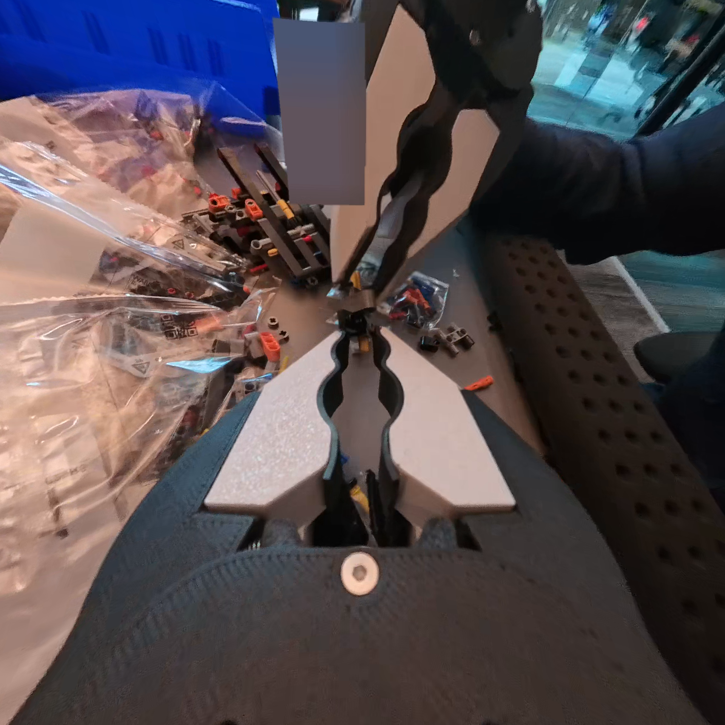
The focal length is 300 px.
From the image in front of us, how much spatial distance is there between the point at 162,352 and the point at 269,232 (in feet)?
0.378

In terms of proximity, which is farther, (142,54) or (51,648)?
(142,54)

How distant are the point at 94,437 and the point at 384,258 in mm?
148

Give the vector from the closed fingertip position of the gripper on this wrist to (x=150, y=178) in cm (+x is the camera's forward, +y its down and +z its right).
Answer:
(9.9, -13.7, -17.5)

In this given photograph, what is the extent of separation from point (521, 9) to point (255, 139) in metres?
0.212

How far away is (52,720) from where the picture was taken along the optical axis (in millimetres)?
39

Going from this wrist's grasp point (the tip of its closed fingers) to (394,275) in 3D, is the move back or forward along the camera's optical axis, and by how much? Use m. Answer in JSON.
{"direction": "back", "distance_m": 0.019}

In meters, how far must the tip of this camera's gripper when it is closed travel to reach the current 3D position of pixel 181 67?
0.332

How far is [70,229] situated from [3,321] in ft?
0.239

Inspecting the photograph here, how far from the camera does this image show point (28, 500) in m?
0.113

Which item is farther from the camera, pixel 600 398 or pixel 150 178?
pixel 150 178

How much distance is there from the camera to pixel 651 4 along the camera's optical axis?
3023 mm

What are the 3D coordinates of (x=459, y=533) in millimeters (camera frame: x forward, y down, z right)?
(61, 34, 19)

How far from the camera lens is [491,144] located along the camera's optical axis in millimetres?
142

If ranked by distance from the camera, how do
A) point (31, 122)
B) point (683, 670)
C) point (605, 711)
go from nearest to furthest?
point (605, 711), point (683, 670), point (31, 122)

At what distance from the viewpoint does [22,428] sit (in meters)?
0.118

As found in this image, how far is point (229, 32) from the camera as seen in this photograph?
262mm

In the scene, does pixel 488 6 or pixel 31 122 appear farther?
pixel 31 122

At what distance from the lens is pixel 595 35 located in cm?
327.2

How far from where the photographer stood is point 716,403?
0.261m

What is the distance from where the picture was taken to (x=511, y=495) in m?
0.065

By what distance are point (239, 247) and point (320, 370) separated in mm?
186

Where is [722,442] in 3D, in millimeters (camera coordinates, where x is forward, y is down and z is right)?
(250, 66, 296)

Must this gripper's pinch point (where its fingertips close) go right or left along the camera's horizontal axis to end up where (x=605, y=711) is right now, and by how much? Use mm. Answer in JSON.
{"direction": "right", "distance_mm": 29}

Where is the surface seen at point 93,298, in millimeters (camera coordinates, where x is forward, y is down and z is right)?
(148, -31, -131)

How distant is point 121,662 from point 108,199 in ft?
0.830

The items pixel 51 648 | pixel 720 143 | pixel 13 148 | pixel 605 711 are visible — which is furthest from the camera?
pixel 720 143
